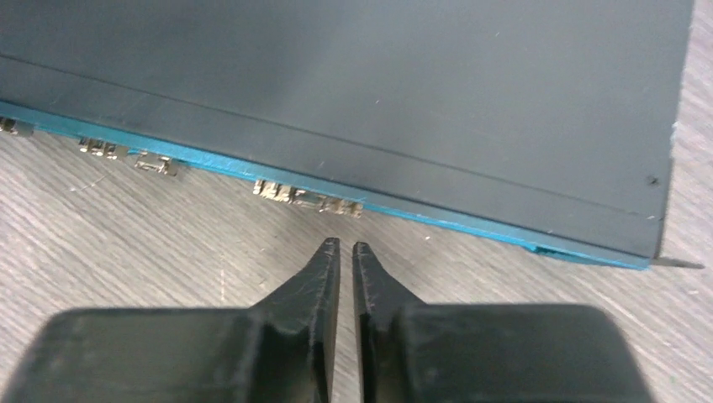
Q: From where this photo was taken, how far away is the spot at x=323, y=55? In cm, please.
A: Roughly 13.7 centimeters.
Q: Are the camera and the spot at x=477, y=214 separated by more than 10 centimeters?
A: yes
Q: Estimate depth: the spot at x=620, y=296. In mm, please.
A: The spot at x=620, y=296 sits about 181 millimeters away.
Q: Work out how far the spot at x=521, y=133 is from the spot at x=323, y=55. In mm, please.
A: Around 82 millimeters.
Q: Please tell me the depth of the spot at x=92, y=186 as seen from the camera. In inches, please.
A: I'd say 6.6 inches.
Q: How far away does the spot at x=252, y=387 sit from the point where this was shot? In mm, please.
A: That's 39 millimeters.
